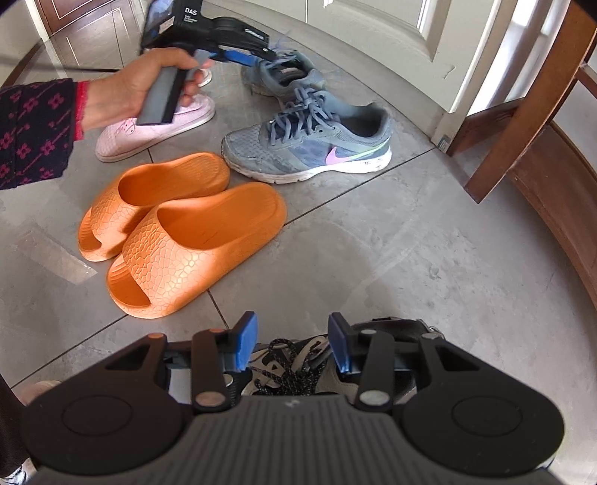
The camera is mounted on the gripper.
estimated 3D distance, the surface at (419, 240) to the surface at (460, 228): 8cm
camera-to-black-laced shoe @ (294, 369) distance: 22cm
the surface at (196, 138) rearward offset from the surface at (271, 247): 8cm
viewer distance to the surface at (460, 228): 36cm
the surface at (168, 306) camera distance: 30cm
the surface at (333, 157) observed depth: 35cm
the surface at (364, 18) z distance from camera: 35cm
